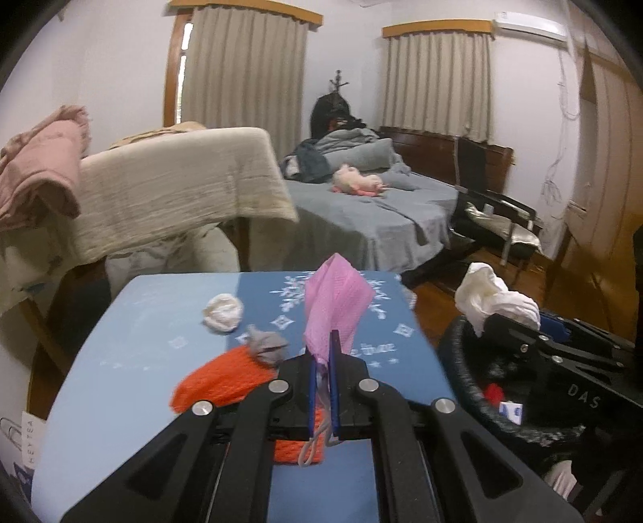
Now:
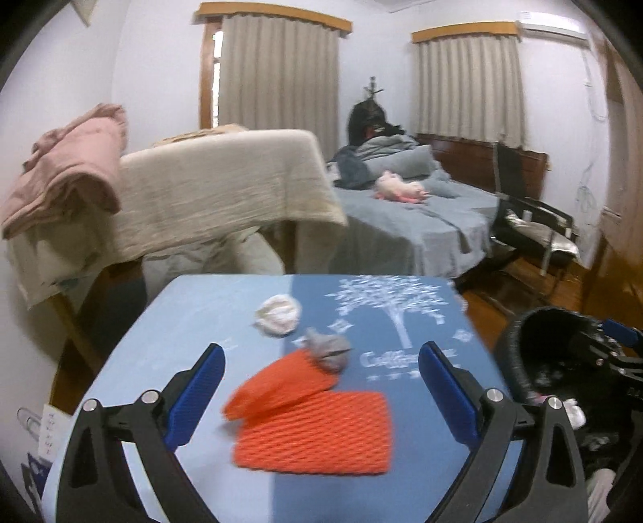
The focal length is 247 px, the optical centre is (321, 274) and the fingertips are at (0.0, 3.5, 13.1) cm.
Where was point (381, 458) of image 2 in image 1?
[314, 448]
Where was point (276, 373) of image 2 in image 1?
[215, 369]
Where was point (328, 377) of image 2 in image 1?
[265, 372]
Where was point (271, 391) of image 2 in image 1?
[208, 385]
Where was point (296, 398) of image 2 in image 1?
[234, 392]
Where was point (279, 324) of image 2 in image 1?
[222, 322]
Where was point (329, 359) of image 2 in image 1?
[264, 355]
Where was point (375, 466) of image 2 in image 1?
[309, 456]
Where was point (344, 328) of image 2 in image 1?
[285, 324]
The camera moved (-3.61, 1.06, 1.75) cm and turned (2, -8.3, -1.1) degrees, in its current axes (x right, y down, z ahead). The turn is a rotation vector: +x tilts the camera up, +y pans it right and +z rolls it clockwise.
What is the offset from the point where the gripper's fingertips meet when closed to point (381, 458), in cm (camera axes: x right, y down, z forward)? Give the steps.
In image 1: (314, 448)
Lens distortion: too large to triangulate
Depth ≈ 17.2 cm
Right of the camera ≈ 5.4 cm
Down from the camera ≈ 16.6 cm
Offset = (right, down, depth) − fingertips = (5.4, 16.6, 17.2) − (0.0, 3.5, 13.1) = (5.4, 13.1, 4.1) cm
Would closing now pinch that exact spot? no
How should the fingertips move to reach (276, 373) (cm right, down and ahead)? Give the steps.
In image 1: (215, 369)
Lens distortion: too large to triangulate
Depth ≈ 20.8 cm
Right of the camera ≈ -4.1 cm
Down from the camera ≈ 9.0 cm
Offset = (right, down, depth) − fingertips = (-4.1, 9.0, 20.8) − (0.0, 3.5, 13.1) = (-4.1, 5.5, 7.7) cm
Would closing now pinch that exact spot? no
